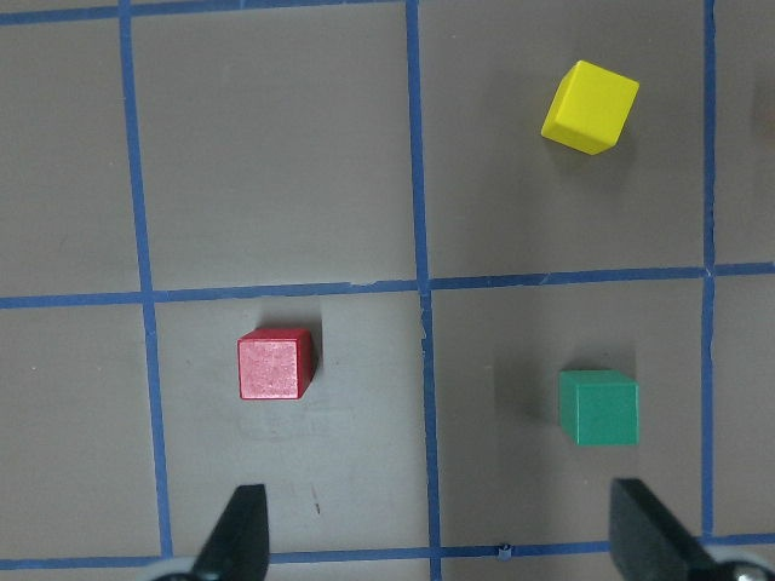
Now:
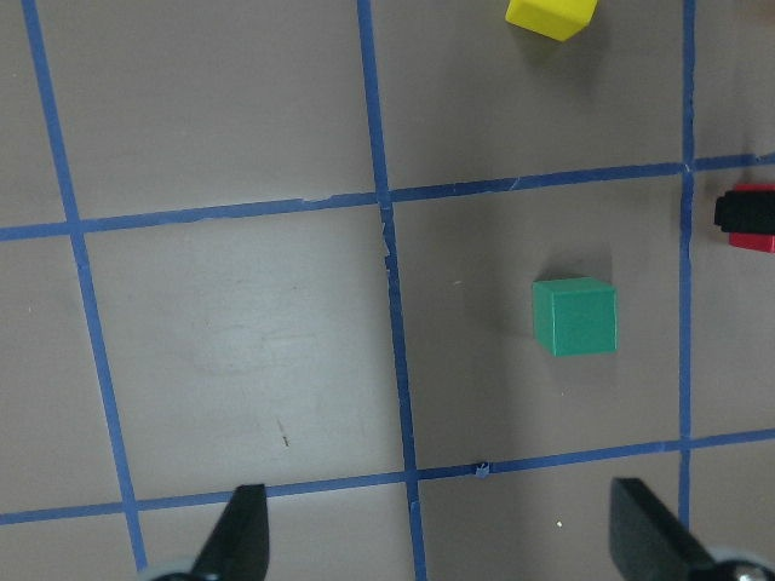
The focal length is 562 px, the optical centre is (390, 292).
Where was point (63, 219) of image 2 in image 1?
[138, 289]
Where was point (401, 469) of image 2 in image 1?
[426, 544]
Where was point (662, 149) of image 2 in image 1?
[685, 254]
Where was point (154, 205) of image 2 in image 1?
[218, 281]
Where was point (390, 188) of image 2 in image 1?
[430, 276]
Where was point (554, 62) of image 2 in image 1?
[583, 173]
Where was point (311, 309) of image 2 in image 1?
[351, 383]
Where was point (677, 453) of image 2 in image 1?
hidden
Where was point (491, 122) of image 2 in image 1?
[524, 224]
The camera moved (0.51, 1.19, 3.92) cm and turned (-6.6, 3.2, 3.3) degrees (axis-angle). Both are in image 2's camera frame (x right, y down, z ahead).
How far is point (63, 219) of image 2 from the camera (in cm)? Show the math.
Same point in image 1: (138, 289)
Lens distortion: small
Without the rotation = (138, 289) rotated by (6.6, -3.2, -3.3) degrees = (96, 239)
Disparity in x = 96 - 63 = 33 px
Pixels from centre = 96 - 390 = -294 px
Depth = (focal length * move right - pixels from centre * move ahead) / disparity = (562 * 0.51 - (-294) * 3.92) / 33 = (286.62 - (-1152.48)) / 33 = 1439.1 / 33 = 43.6 cm
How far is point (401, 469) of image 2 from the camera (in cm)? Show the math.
Same point in image 1: (426, 544)
Lens distortion: small
Without the rotation = (426, 544) rotated by (6.6, -3.2, -3.3) degrees = (406, 468)
Disparity in x = 406 - 401 = 5 px, too small to triangulate
Depth by eye: about 47.9 cm
